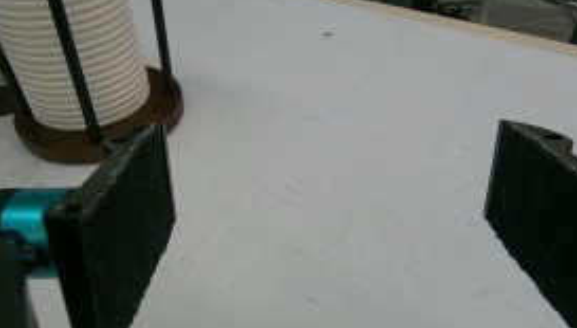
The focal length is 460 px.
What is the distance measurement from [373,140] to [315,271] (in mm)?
111

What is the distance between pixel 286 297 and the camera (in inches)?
8.05

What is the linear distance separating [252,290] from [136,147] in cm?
13.1

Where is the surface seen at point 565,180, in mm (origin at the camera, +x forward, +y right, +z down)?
(80, 49, 3)

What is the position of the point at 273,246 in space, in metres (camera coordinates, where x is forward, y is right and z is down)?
(0.227, -0.007, 0.041)

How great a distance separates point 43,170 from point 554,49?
0.434 meters

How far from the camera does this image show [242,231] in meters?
0.234

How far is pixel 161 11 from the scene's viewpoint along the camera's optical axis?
284 mm

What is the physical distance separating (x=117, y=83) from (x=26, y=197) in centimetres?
21.3

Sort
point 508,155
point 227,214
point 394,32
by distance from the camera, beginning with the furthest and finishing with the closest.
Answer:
point 394,32, point 227,214, point 508,155

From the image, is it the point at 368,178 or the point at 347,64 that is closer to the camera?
the point at 368,178

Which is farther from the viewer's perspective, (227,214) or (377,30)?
(377,30)

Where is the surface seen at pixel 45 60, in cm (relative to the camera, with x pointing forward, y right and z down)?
(25.4, -13.3, -5.7)

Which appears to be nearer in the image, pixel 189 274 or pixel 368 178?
pixel 189 274

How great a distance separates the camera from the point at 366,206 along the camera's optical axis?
248mm

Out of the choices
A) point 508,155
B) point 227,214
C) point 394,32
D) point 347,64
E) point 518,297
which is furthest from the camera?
point 394,32

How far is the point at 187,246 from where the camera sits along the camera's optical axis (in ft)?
0.746

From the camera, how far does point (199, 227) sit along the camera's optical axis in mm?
237

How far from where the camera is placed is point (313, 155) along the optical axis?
0.929 ft

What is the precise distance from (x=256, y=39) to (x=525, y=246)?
353 millimetres

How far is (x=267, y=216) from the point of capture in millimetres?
242

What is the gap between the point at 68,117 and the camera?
27.7cm
